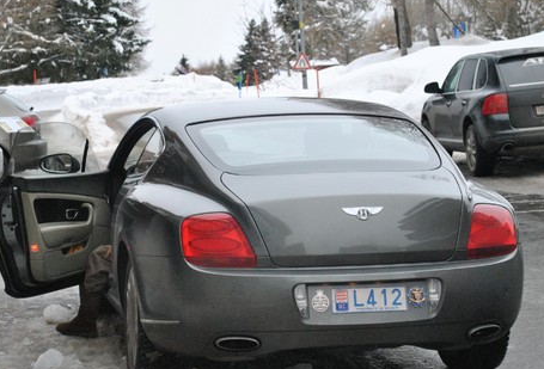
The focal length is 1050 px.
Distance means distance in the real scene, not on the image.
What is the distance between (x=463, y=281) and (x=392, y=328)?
0.38 metres

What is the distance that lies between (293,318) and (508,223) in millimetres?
1132

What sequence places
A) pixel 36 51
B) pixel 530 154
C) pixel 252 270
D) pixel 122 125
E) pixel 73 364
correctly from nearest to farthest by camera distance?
pixel 252 270 → pixel 73 364 → pixel 530 154 → pixel 122 125 → pixel 36 51

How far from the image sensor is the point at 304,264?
14.1 feet

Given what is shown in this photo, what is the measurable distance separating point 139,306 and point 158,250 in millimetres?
301

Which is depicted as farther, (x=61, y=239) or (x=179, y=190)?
(x=61, y=239)

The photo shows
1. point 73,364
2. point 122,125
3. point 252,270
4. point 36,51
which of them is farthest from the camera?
point 36,51

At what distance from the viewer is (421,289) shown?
439 centimetres

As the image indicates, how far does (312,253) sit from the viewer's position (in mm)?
4302

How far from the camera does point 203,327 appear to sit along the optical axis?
4.32 meters

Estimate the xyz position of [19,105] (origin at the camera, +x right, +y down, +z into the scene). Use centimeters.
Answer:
(-444, -139, 1852)

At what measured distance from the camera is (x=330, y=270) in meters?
4.30

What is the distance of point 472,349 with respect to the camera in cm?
502

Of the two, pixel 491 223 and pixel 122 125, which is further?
pixel 122 125

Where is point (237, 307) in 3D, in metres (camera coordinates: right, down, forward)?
(-0.14, 0.50, 4.28)

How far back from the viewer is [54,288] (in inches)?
245

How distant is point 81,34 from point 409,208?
61.5 metres

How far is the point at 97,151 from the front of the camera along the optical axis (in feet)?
84.7

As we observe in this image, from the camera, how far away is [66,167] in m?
6.51

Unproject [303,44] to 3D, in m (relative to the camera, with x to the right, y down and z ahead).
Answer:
(1.23, -5.52, 41.48)

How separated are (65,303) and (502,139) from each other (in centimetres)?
820

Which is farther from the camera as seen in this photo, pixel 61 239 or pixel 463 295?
pixel 61 239

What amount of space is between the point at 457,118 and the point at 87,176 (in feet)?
32.8
